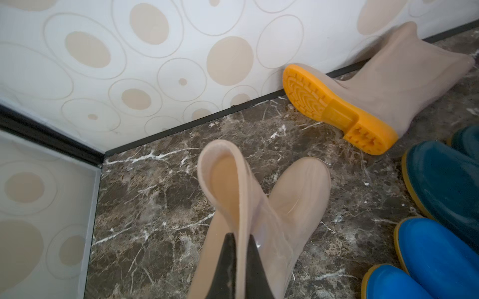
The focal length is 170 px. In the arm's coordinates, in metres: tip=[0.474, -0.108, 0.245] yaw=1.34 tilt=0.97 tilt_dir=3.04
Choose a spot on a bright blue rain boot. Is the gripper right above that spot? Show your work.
Bright blue rain boot: pixel (429, 249)
Spot straight below the gripper: (263, 244)
Gap right in the picture ~ 0.221 m
Gap up in the picture ~ -0.007 m
Picture right, in the arm's axes = (cos(yaw), sin(yaw)) = (cos(1.34), sin(1.34)) = (0.229, 0.973)
Picture up, in the arm's axes = (-sin(yaw), cos(yaw)) = (-0.973, 0.229)
Move = gap right * picture right + gap up * picture up = 0.221 * (0.229, 0.973) + (-0.007) * (-0.973, 0.229) = (0.057, 0.213) m
New position = tip + move = (0.474, -0.108) + (0.057, 0.213) = (0.531, 0.105) m
Length of the move = sqrt(0.057**2 + 0.213**2) = 0.220 m
Lined up (within 0.02 m)? 0.220 >= 0.02, so no
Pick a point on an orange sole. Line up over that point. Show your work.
Orange sole: pixel (368, 133)
Spot straight below the gripper: (263, 244)
Gap right in the picture ~ 0.194 m
Gap up in the picture ~ 0.157 m
Picture right, in the arm's axes = (cos(yaw), sin(yaw)) = (cos(1.34), sin(1.34)) = (0.229, 0.973)
Picture up, in the arm's axes = (-sin(yaw), cos(yaw)) = (-0.973, 0.229)
Move = gap right * picture right + gap up * picture up = 0.194 * (0.229, 0.973) + 0.157 * (-0.973, 0.229) = (-0.108, 0.225) m
New position = tip + move = (0.474, -0.108) + (-0.108, 0.225) = (0.366, 0.117) m
Length of the move = sqrt((-0.108)**2 + 0.225**2) = 0.250 m
Lined up to begin with (within 0.02 m)? 0.250 >= 0.02, so no
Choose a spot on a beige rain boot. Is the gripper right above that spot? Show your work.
Beige rain boot: pixel (371, 105)
Spot straight below the gripper: (263, 244)
Gap right in the picture ~ 0.209 m
Gap up in the picture ~ 0.202 m
Picture right, in the arm's axes = (cos(yaw), sin(yaw)) = (cos(1.34), sin(1.34)) = (0.229, 0.973)
Picture up, in the arm's axes = (-sin(yaw), cos(yaw)) = (-0.973, 0.229)
Move = gap right * picture right + gap up * picture up = 0.209 * (0.229, 0.973) + 0.202 * (-0.973, 0.229) = (-0.149, 0.250) m
New position = tip + move = (0.474, -0.108) + (-0.149, 0.250) = (0.325, 0.142) m
Length of the move = sqrt((-0.149)**2 + 0.250**2) = 0.291 m
Lined up (within 0.02 m)? 0.291 >= 0.02, so no
